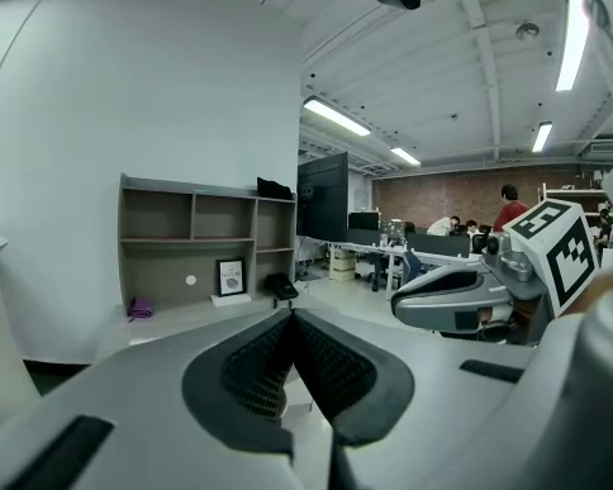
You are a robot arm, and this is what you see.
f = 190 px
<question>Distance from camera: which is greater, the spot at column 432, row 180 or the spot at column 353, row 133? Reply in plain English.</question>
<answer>The spot at column 432, row 180 is more distant.</answer>
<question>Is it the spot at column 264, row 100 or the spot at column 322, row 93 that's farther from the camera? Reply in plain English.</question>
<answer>My answer is the spot at column 322, row 93.</answer>
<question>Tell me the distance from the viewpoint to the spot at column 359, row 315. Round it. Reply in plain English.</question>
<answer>Around 2.4 meters.</answer>
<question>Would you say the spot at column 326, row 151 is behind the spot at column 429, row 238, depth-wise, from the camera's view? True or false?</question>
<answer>true</answer>
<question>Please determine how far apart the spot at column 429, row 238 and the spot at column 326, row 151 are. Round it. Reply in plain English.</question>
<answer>roughly 3.3 meters</answer>
